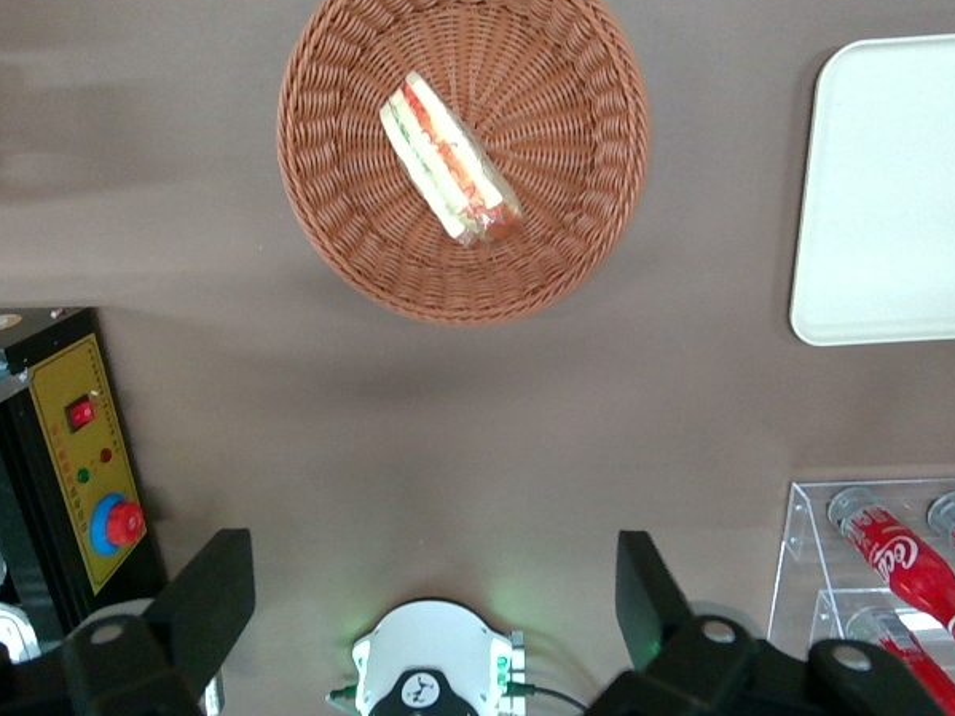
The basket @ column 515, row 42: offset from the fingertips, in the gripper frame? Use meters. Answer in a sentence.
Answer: In the tool frame, the offset from the fingertips to the basket @ column 515, row 42 is 0.038 m right, 0.235 m up and 0.376 m forward.
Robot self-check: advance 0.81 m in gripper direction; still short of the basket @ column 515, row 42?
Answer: nope
